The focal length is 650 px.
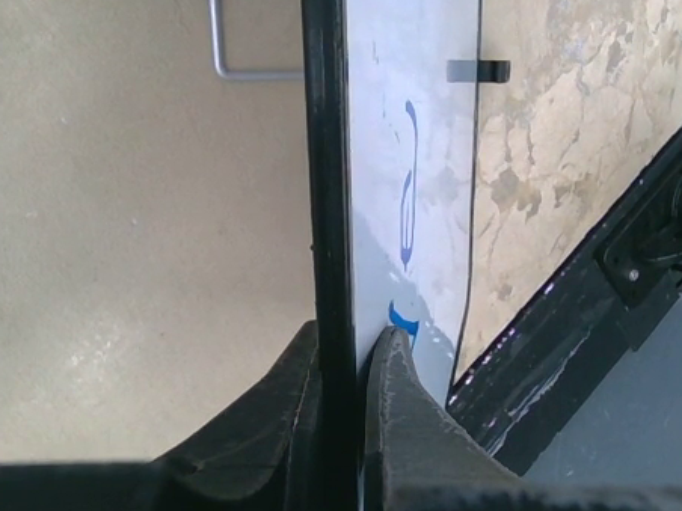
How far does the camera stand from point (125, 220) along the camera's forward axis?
0.324 m

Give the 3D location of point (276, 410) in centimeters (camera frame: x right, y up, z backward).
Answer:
(-0.9, -2.2, -9.4)

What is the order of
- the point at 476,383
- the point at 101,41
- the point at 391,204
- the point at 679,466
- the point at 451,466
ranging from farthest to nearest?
the point at 679,466, the point at 476,383, the point at 101,41, the point at 391,204, the point at 451,466

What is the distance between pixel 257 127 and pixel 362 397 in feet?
0.830

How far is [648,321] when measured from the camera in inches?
20.90

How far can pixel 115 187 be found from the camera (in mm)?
317

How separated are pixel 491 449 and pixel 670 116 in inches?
11.56

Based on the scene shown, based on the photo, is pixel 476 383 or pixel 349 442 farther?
pixel 476 383

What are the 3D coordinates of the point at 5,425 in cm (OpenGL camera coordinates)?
(-16.2, -8.2, -32.8)

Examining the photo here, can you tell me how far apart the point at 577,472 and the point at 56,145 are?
0.469 metres

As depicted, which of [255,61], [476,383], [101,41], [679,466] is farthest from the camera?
[679,466]

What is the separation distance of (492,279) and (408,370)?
1.143 ft

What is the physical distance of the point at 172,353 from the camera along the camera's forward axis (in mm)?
355

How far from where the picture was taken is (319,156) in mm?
102

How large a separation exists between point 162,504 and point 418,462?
0.042 meters

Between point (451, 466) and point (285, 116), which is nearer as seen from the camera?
point (451, 466)

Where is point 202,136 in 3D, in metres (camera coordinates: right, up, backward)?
(-0.069, 0.060, -0.329)

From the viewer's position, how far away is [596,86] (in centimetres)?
44.1

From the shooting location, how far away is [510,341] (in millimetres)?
468

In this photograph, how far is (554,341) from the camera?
1.594 ft

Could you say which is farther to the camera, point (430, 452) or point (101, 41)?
point (101, 41)

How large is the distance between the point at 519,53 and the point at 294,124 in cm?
16.0

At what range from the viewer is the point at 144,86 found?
310 mm
